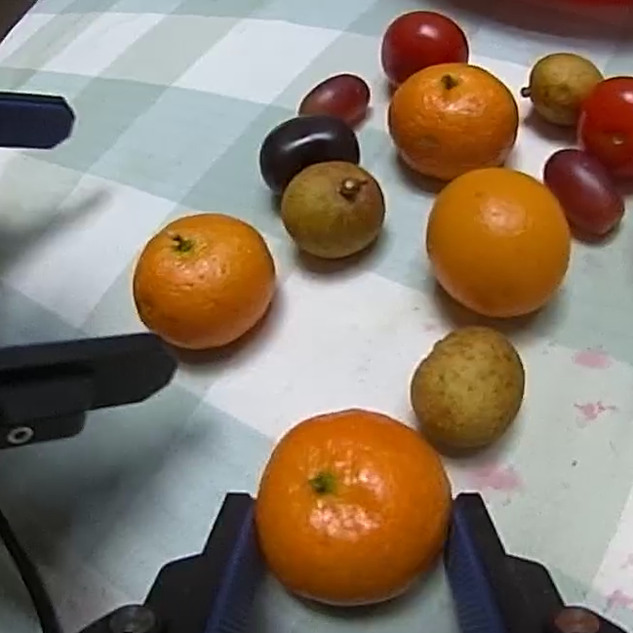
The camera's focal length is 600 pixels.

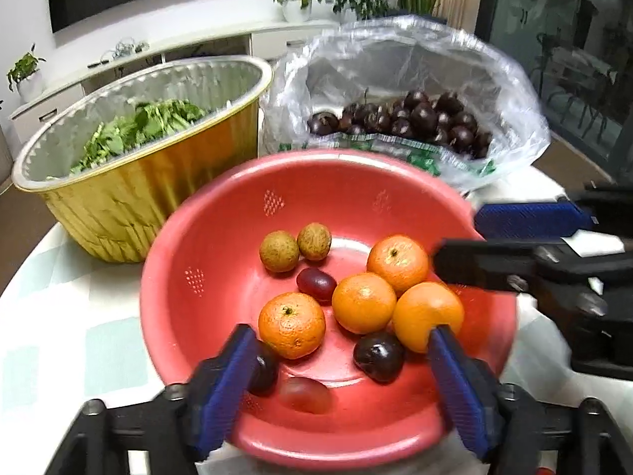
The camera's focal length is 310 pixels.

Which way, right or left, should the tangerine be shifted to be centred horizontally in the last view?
left
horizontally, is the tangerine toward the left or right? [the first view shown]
left
